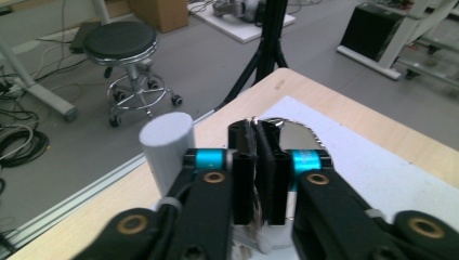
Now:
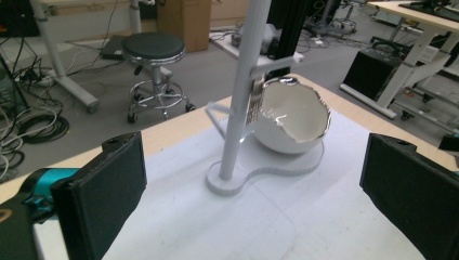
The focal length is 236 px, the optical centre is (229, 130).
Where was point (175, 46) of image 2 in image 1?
[146, 37]
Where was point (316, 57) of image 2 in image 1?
[309, 17]
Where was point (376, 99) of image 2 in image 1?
[377, 59]
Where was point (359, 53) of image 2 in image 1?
[357, 9]
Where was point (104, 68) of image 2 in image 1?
[77, 65]
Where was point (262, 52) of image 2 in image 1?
[248, 20]
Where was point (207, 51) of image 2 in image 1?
[188, 27]
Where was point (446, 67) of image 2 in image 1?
[454, 9]
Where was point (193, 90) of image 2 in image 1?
[177, 78]
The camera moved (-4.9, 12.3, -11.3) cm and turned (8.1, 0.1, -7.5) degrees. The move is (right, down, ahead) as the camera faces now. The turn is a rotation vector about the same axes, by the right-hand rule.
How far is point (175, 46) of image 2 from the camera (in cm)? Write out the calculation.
Match in image 1: (146, 37)
Lens distortion: small
Corrected for the turn = (146, 37) rotated by (-8.1, -0.1, 7.5) degrees = (160, 64)
Disparity in y = 64 − 46 = 18 px
Pixels from centre = 64 − 130 = -66 px
Depth = (focal length × move down − pixels from centre × move ahead) ÷ disparity = (236 × 12.3 − (-66) × (-11.3)) ÷ 18 = (2902.8 − 745.8) ÷ 18 = 2157 ÷ 18 = 119.8 cm
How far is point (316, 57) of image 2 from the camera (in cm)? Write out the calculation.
Match in image 1: (309, 17)
Lens distortion: small
Corrected for the turn = (309, 17) rotated by (-8.1, -0.1, 7.5) degrees = (316, 66)
Disparity in y = 66 − 57 = 9 px, too small to triangulate
Estimated depth ≈ 252.1 cm
